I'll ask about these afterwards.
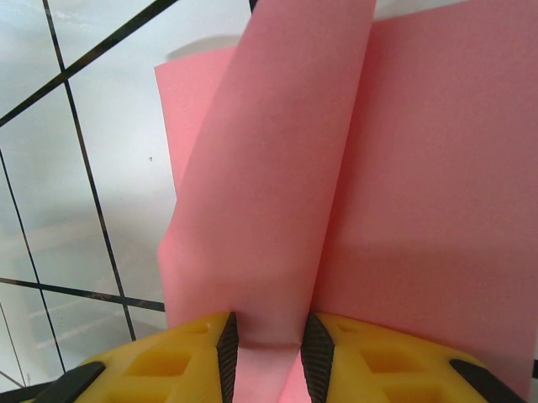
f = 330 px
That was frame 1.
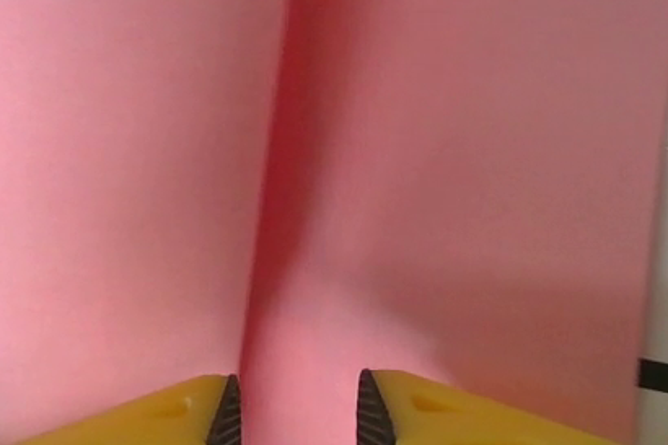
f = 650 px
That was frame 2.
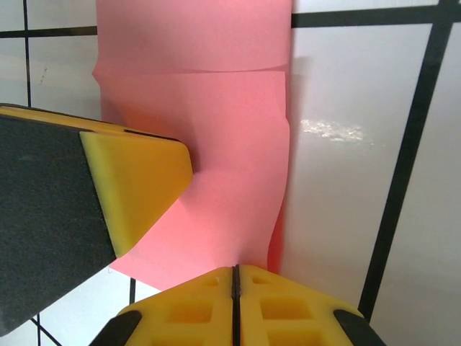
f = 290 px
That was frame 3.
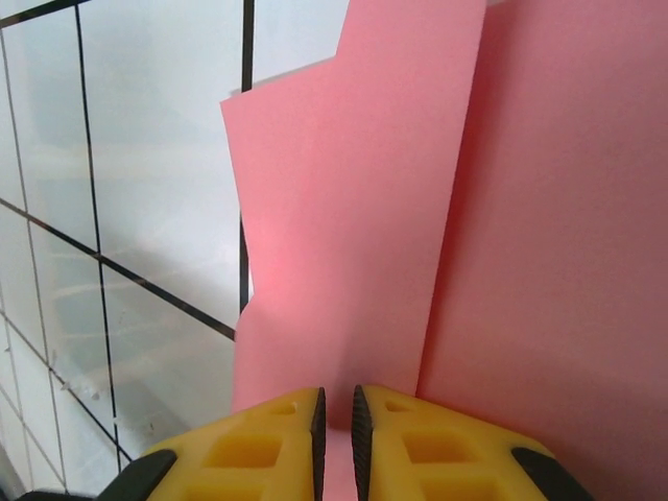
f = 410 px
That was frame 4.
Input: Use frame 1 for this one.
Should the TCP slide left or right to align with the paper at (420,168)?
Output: right
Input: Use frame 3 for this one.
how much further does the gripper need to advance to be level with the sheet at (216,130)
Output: approx. 3.0 centimetres
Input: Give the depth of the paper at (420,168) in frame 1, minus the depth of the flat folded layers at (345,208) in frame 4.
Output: -2.2 centimetres
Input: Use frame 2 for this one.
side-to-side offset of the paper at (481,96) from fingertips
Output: 2.6 centimetres to the right
